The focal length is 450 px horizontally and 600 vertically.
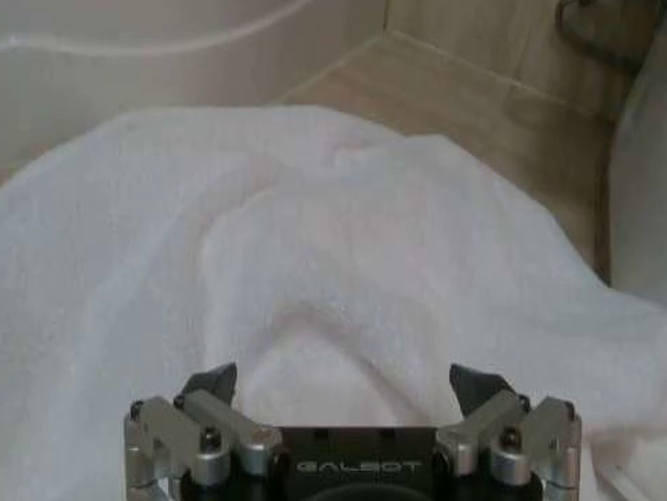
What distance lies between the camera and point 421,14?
810 mm

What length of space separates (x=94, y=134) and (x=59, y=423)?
22.8 cm

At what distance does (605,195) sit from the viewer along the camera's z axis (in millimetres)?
583

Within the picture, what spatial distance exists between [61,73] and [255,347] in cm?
31.7

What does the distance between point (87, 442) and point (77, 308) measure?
3.21 inches

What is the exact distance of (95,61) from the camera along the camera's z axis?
440 mm

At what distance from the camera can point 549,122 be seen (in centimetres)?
72.1

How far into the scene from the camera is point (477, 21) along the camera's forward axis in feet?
2.51

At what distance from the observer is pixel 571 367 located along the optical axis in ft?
0.94

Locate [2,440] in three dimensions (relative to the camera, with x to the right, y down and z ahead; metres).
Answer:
(-0.189, 0.081, 0.251)

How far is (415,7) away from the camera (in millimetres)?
807

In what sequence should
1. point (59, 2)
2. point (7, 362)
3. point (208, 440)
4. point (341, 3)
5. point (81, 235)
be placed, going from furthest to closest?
point (341, 3)
point (59, 2)
point (81, 235)
point (7, 362)
point (208, 440)

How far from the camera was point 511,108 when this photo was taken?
28.91 inches

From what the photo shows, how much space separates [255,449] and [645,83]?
0.69m

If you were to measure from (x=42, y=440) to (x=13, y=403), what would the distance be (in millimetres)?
31

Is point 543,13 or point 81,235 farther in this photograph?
point 543,13

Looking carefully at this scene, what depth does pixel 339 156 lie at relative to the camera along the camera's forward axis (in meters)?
0.41

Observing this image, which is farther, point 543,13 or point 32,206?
point 543,13

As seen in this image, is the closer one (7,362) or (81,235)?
(7,362)

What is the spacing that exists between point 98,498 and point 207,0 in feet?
1.34

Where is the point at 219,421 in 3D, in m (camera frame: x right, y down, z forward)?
(-0.033, 0.037, 0.130)

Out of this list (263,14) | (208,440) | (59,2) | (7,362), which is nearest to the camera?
(208,440)

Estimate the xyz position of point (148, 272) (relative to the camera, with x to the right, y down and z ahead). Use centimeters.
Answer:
(-13.4, 1.2, 31.8)
